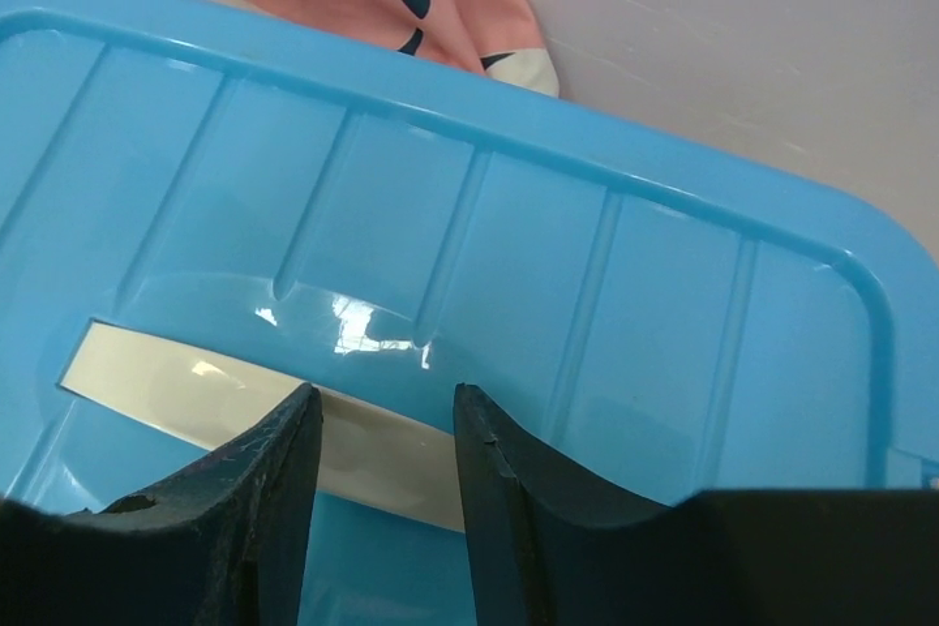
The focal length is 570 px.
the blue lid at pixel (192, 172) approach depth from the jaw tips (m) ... 0.064
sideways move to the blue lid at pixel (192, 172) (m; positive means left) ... 0.061
